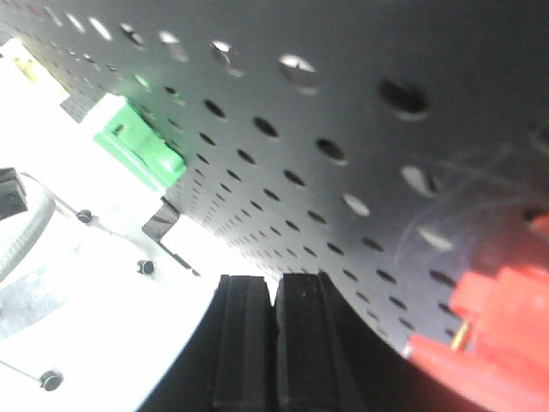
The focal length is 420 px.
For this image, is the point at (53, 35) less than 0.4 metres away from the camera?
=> yes
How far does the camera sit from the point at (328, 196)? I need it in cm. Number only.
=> 12.4
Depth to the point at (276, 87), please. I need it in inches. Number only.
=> 3.7
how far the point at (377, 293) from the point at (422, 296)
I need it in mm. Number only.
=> 35
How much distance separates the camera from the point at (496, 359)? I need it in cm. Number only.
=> 8.2
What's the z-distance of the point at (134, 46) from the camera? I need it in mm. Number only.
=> 143
